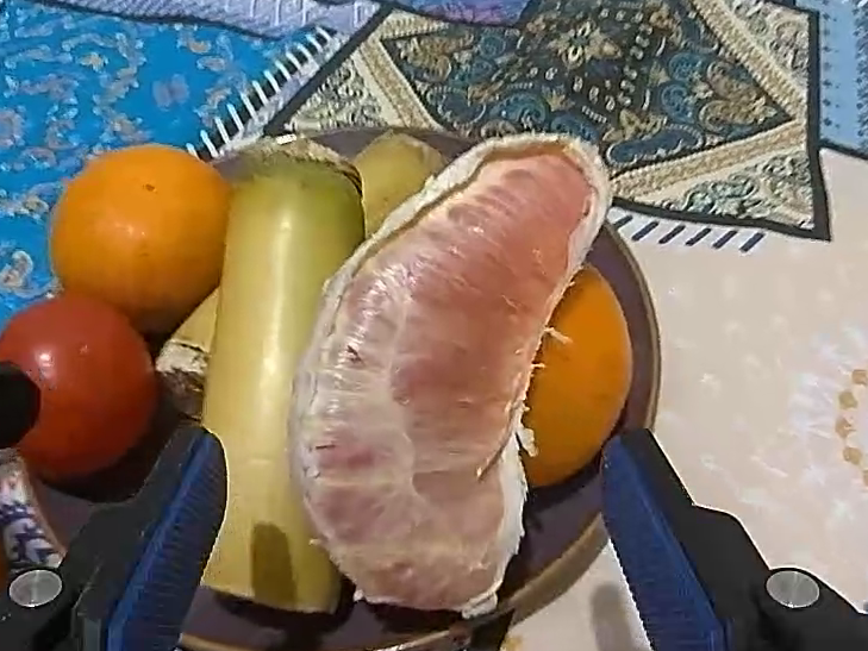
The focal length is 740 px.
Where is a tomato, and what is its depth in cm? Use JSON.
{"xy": [88, 365], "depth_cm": 17.4}
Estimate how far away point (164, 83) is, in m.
0.356
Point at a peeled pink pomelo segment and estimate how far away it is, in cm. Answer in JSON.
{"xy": [413, 376], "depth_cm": 13.8}
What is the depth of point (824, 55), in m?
0.328
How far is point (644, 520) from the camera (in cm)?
9.4
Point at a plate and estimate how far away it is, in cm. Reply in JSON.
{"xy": [241, 633], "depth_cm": 15.4}
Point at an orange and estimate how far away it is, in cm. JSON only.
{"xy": [585, 365], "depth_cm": 15.8}
